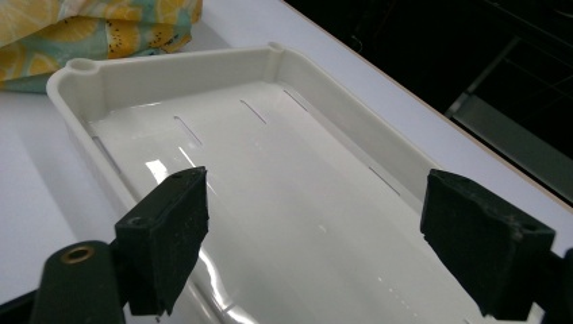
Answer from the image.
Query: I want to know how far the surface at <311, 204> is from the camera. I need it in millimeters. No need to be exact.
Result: 211 millimetres.
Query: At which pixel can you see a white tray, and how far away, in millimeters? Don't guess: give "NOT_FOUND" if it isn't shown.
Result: <223, 74>, 259 millimetres
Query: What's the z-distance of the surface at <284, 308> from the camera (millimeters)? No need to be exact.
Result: 156 millimetres.
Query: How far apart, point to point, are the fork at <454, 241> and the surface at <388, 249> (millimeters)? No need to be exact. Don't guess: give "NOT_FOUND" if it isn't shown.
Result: NOT_FOUND
